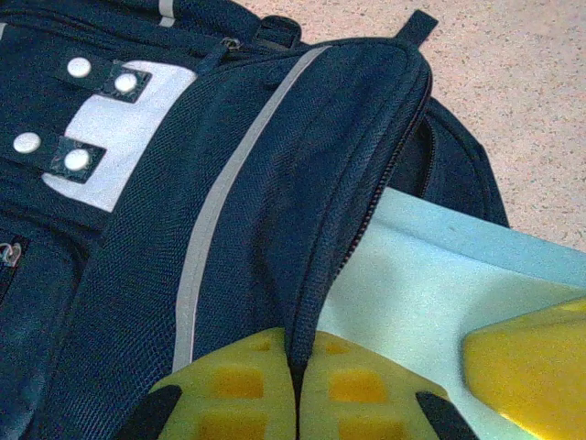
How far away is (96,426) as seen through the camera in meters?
0.13

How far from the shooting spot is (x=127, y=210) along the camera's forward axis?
0.16 metres

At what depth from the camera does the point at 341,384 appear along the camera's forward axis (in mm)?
68

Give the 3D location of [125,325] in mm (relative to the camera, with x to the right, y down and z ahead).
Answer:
(-65, 41, 137)

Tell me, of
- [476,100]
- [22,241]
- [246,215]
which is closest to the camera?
[246,215]

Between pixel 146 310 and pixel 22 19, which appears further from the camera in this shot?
pixel 22 19

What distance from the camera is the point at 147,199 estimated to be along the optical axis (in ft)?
0.53

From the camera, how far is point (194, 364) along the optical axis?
0.232ft

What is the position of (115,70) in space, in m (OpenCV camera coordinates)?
(-0.112, -0.094, 0.223)

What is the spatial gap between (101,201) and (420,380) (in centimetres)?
18.3

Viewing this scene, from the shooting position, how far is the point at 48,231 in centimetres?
19.2

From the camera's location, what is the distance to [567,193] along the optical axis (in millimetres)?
298

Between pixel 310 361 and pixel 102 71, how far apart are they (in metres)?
0.23

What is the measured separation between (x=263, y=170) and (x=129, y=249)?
7.3cm

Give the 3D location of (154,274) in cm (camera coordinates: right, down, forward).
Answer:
(-5.5, 2.2, 14.2)

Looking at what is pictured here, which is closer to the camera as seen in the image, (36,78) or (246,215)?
(246,215)

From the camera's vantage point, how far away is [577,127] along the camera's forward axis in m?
0.32

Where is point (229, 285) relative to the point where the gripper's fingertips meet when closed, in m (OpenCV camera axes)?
(-0.022, -0.012, 0.025)

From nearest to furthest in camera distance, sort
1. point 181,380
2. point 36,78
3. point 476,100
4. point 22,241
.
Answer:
point 181,380 → point 22,241 → point 36,78 → point 476,100

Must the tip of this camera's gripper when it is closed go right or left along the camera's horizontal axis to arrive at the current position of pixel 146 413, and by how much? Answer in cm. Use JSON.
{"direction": "left", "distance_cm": 2.4}

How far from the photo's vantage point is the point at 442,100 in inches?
12.50

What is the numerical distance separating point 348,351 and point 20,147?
22.8 centimetres

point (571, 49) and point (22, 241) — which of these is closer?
point (22, 241)

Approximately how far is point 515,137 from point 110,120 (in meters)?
0.32

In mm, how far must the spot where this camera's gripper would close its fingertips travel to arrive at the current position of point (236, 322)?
28

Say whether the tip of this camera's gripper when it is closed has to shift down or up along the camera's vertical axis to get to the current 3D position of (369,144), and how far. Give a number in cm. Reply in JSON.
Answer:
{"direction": "up", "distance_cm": 5.4}
